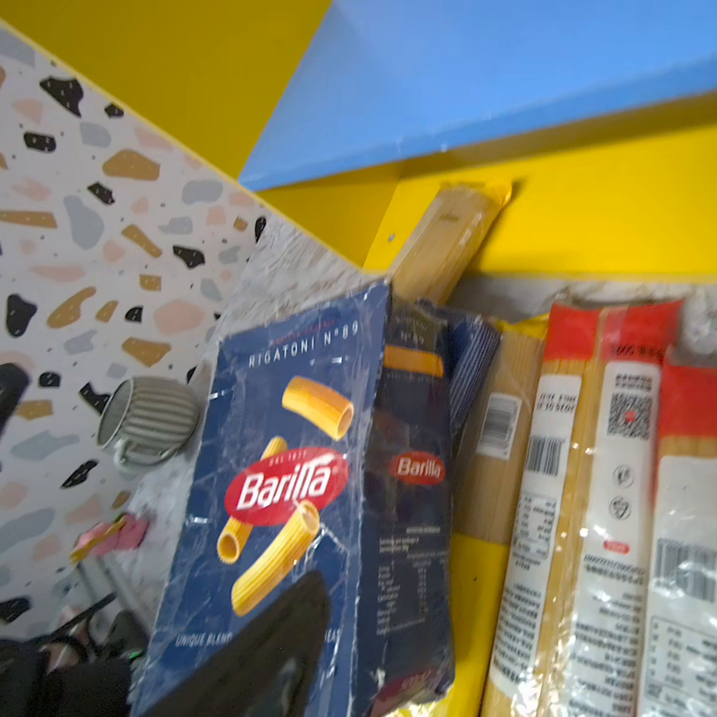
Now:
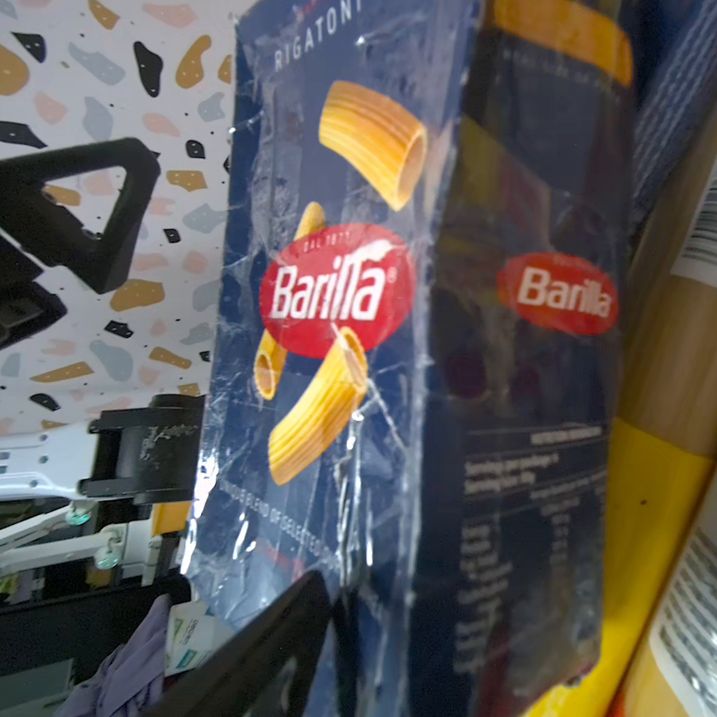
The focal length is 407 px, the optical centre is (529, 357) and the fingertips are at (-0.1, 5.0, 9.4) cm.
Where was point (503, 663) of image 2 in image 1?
[396, 641]
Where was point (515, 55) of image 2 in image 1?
[391, 375]
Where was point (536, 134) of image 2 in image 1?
[401, 404]
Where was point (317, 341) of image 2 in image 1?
[280, 514]
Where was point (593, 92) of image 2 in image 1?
[425, 383]
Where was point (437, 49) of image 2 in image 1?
[358, 373]
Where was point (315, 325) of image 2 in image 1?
[279, 505]
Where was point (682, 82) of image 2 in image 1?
[469, 367]
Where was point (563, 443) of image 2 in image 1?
[421, 533]
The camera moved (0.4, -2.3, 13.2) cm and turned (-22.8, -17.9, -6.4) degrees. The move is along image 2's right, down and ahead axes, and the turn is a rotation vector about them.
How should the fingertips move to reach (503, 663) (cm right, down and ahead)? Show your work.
Match in image 1: (396, 641)
Lens distortion: small
Corrected for the turn = (396, 641) rotated by (22.8, 17.9, 6.4) degrees = (522, 430)
Shift in y = 430 - 663 = -233 px
Pixels from centre = 430 - 357 = 73 px
Depth = (focal length * move down - pixels from centre * move ahead) / shift = (407 * (-2.3) - 73 * 13.2) / (-233) = (-936.1 - 963.6) / (-233) = -1899.7 / (-233) = 8.2 cm
Right of the camera ~ -0.5 cm
Down from the camera ~ 5.7 cm
Offset = (right, down, depth) - fingertips = (-0.5, 5.7, 8.2) - (-0.1, 5.0, 9.4) = (-0.4, 0.7, -1.2) cm
Is that point where the fingertips would close? yes
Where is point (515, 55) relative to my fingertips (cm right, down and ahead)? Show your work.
Match in image 1: (391, 375)
Lens distortion: small, but non-square pixels can throw off triangulation
Depth by eye ~ 8.3 cm
Right of the camera ~ -0.3 cm
Down from the camera ~ -5.8 cm
Offset = (right, down, depth) - fingertips = (-0.3, -5.8, 8.3) - (-0.1, 5.0, 9.4) = (-0.2, -10.8, -1.1) cm
Is that point where the fingertips would close? no
